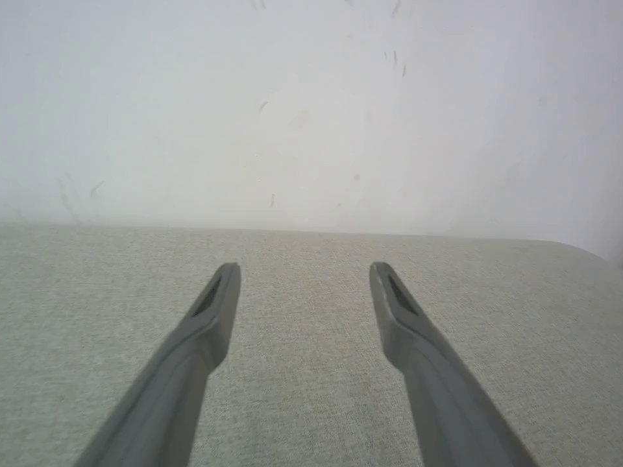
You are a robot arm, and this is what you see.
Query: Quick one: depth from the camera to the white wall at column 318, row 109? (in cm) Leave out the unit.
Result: 43.0
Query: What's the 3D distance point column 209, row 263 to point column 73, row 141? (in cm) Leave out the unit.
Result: 25.1
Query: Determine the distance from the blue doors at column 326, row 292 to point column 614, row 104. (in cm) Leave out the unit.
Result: Not found
